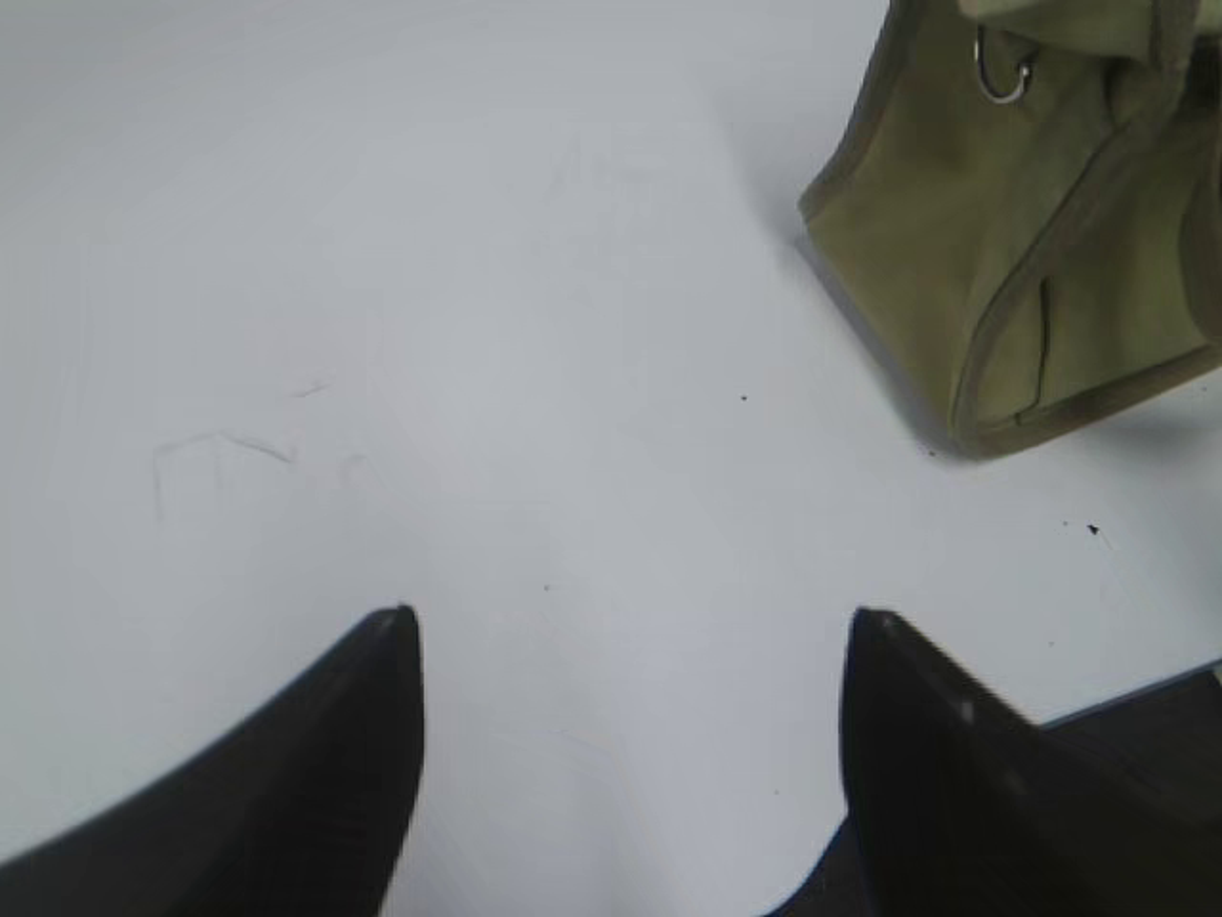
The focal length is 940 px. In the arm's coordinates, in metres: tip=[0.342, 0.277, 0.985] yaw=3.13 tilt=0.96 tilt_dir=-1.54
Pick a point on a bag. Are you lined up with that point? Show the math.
Bag: at (1016, 218)
Spot straight below the gripper: (658, 910)
Gap right in the picture ≈ 0.133 m
Gap up in the picture ≈ 0.208 m
Picture right, in the arm's axes = (cos(yaw), sin(yaw)) = (cos(3.13), sin(3.13)) = (-1.000, 0.012)
Picture up, in the arm's axes = (-sin(yaw), cos(yaw)) = (-0.012, -1.000)
Move = gap right * picture right + gap up * picture up = 0.133 * (-1.000, 0.012) + 0.208 * (-0.012, -1.000) = (-0.135, -0.206) m
Target = tip + move = (0.342, 0.277) + (-0.135, -0.206) = (0.207, 0.071) m
Length of the move = sqrt((-0.135)^2 + (-0.206)^2) = 0.246 m
Lined up (within 0.02 m)? 0.246 >= 0.02, so no
